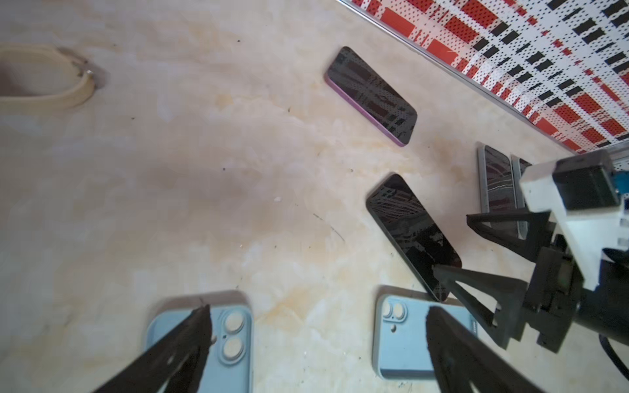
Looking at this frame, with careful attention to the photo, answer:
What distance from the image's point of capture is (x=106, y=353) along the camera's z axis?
152 millimetres

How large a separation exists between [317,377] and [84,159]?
0.850ft

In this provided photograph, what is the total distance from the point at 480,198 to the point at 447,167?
7.6cm

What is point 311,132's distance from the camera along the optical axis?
263 mm

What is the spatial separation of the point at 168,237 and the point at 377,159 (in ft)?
0.80

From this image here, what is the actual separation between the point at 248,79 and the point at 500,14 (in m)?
0.46

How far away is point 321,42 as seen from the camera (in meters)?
0.31

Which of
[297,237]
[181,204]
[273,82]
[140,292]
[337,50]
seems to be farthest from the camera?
[337,50]

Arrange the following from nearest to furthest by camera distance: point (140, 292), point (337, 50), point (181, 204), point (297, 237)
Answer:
1. point (140, 292)
2. point (181, 204)
3. point (297, 237)
4. point (337, 50)

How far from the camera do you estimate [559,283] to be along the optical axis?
176 millimetres

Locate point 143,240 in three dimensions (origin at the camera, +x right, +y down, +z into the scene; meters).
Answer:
(-0.140, 0.035, 0.176)

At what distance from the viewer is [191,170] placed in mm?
203

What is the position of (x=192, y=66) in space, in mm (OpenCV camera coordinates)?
(-131, -124, 228)

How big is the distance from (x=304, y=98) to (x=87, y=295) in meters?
0.26

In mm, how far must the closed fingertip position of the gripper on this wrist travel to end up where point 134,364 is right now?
61

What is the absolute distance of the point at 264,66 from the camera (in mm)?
261

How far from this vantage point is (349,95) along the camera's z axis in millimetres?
291

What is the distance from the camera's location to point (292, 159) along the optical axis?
0.24m

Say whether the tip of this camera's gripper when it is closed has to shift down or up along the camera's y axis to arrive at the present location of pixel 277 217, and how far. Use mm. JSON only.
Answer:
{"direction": "up", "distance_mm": 29}

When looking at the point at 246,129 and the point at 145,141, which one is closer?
the point at 145,141

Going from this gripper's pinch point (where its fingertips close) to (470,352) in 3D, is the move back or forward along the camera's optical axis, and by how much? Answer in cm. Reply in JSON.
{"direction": "back", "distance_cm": 2.4}

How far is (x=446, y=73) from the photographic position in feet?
1.37

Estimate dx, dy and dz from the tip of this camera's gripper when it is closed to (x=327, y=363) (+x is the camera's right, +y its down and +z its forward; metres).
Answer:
(0.008, 0.097, 0.112)

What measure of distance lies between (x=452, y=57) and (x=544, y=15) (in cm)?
13.9

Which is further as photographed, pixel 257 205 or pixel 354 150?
pixel 354 150

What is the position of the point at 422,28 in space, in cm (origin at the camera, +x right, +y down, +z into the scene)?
(19.7, -29.9, 42.5)

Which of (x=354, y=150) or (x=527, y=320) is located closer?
(x=527, y=320)
